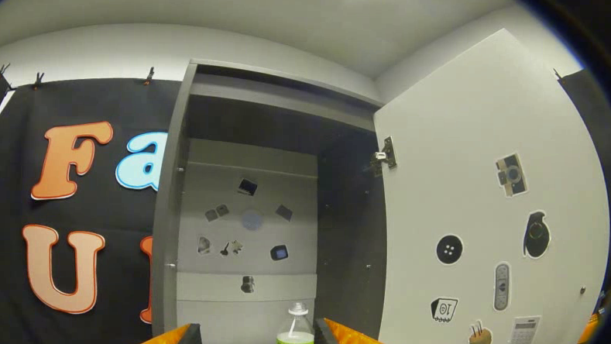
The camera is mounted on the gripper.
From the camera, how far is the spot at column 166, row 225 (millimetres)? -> 242 millimetres
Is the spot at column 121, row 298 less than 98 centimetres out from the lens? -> yes
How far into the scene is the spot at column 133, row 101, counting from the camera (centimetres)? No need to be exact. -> 73 centimetres
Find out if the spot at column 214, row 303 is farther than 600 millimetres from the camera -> no
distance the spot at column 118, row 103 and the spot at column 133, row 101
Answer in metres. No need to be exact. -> 0.06 metres
